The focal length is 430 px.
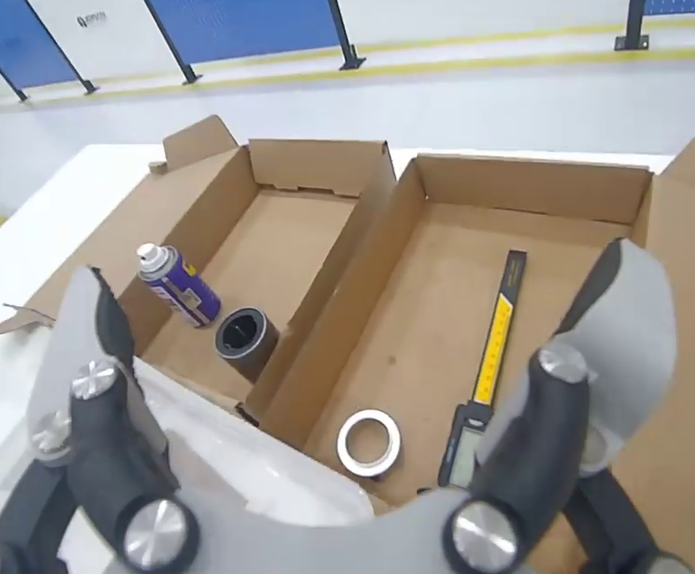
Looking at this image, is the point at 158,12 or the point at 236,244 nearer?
the point at 236,244

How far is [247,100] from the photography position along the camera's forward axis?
8.631 feet

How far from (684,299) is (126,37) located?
402.4 cm

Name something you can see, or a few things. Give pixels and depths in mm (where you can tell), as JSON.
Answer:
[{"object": "digital caliper", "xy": [498, 349], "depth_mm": 360}, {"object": "silver ring", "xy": [370, 444]}]

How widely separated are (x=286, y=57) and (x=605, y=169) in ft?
9.388

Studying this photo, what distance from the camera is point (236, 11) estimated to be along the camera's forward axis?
258.8 cm

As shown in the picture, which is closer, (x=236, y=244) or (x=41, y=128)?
(x=236, y=244)

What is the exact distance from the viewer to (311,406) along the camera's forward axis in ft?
1.211

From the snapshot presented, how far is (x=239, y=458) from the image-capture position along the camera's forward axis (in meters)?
0.367

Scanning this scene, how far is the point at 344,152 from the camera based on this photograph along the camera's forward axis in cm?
49.6

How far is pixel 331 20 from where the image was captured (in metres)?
2.393

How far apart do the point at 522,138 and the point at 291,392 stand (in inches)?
64.57

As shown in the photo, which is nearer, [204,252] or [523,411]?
[523,411]

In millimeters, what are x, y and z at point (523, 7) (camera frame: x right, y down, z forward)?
(859, -1346, 1963)

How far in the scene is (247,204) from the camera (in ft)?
1.925

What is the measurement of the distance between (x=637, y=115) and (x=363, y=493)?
72.69 inches

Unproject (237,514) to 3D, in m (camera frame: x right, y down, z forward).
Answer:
(-0.015, 0.032, 0.063)

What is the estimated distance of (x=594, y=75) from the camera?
5.771 ft
